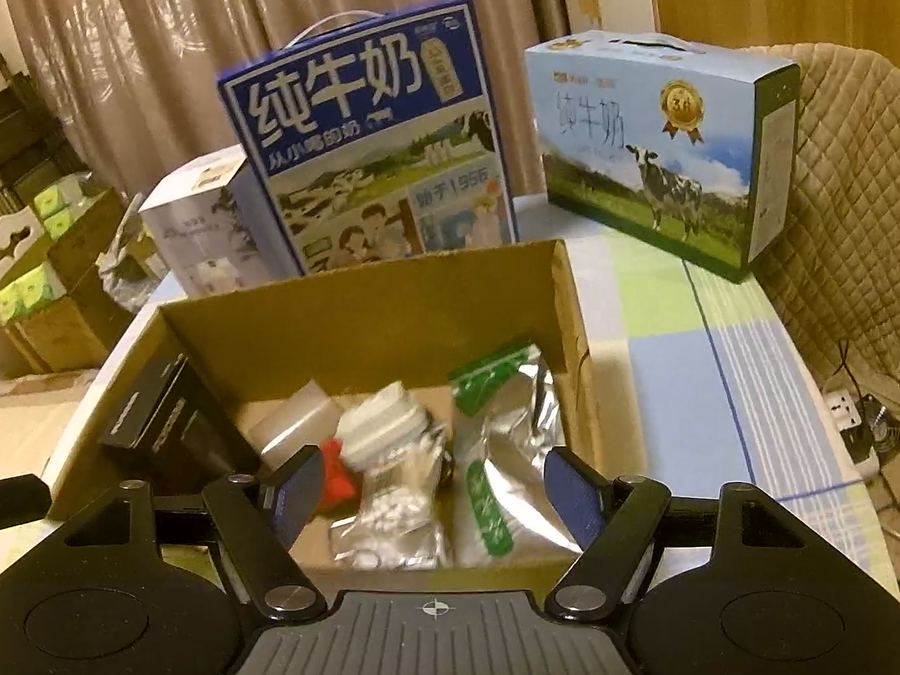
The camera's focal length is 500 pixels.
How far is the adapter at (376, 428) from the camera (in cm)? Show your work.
Actual size ≈ 6.6 cm
Edge pixels: (341, 452), (418, 401)
Size in the image = √((418 - 341)² + (452 - 401)²) = 92 px
Depth = focal length · actual size / size in the image = 500 · 6.6 / 92 = 35.9 cm
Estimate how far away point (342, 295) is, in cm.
35.3
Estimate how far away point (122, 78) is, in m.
1.288
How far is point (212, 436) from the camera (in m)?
0.332
